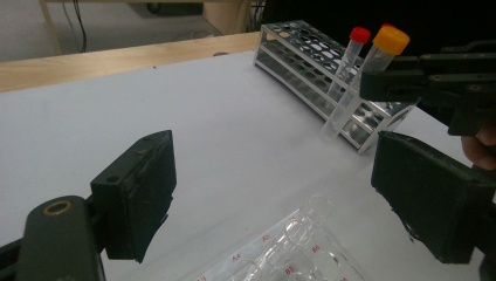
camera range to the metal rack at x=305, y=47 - 15 inches
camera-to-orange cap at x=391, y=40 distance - 7 inches
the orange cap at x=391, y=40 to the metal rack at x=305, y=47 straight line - 9 inches
